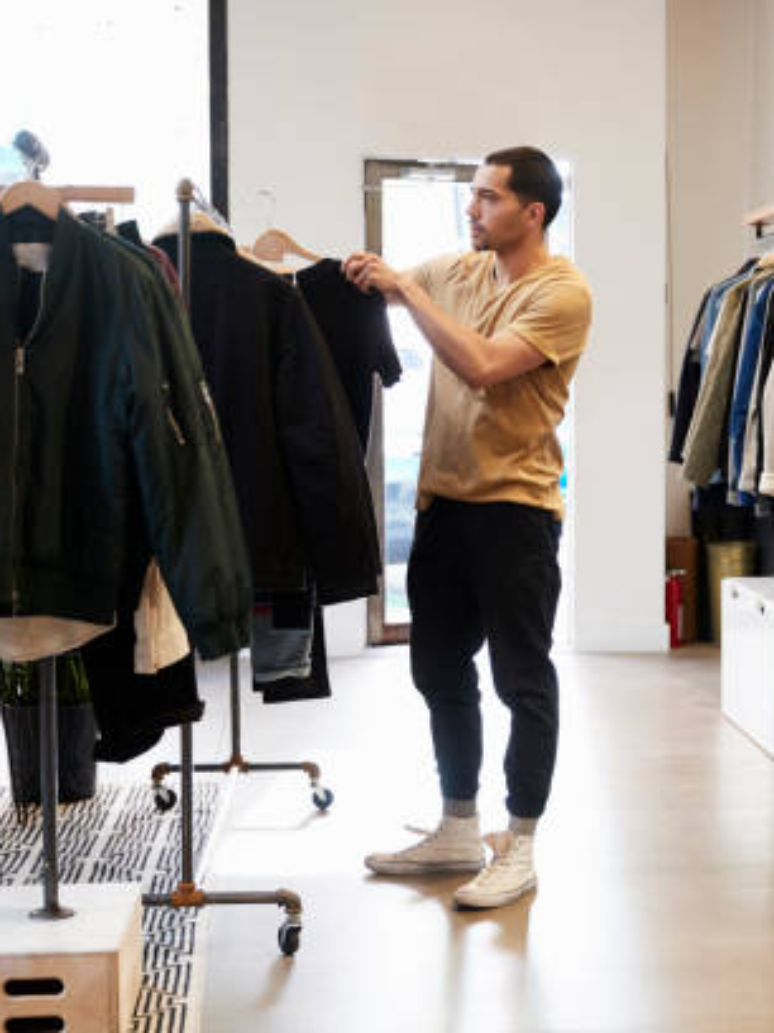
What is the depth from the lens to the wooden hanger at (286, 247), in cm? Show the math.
Edge pixels: (253, 240), (321, 257)
Physical size across the line of sight ≈ 16.5 cm
Size in pixels = √((321 − 253)² + (257 − 240)²) = 70 px
Focal length ≈ 1470 px
Depth = focal length × physical size / size in pixels = 1470 × 16.5 / 70 = 346.5 cm
